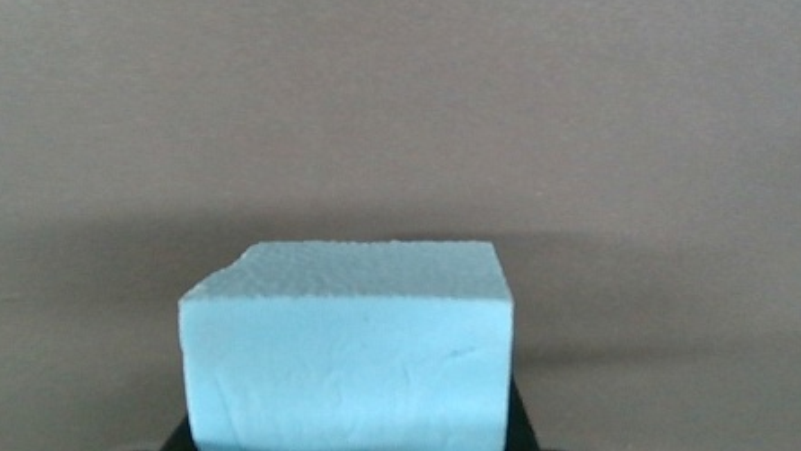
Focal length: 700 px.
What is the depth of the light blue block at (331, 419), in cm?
11.8
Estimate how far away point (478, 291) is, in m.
0.119
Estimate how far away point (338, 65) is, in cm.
20.6
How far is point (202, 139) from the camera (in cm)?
21.2
